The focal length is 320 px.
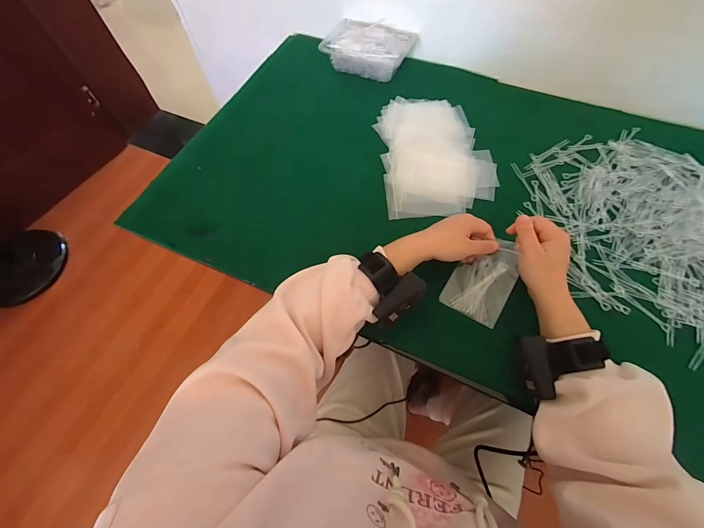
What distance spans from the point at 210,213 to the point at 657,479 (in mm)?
648

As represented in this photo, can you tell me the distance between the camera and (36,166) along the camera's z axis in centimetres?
130.0

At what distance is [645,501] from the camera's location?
285 mm

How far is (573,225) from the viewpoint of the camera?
500mm

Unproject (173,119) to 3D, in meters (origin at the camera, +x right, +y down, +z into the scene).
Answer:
(-0.983, -0.799, 1.756)

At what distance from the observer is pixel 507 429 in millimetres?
565

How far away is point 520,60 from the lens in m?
0.708

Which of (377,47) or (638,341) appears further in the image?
(377,47)

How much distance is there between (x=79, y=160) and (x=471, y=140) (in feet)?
5.586

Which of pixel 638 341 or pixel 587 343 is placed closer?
pixel 587 343

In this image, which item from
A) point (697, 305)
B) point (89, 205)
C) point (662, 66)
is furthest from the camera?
point (89, 205)

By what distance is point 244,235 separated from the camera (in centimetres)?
57.5

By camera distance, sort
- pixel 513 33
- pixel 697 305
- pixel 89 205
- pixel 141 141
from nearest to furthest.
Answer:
pixel 697 305 → pixel 513 33 → pixel 89 205 → pixel 141 141

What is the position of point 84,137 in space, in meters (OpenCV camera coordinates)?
(-1.201, -0.569, 1.429)

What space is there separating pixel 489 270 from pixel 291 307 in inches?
10.91

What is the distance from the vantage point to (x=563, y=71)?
2.175 feet

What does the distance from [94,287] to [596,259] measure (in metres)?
1.663

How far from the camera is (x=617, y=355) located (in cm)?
43.8

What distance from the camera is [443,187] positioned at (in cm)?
53.9

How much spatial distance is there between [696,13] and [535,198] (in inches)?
14.54

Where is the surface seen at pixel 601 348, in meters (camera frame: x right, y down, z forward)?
(0.282, 0.095, 0.359)

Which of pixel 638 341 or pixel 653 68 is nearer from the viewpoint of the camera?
pixel 638 341

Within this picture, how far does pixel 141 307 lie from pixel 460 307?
1.354 m
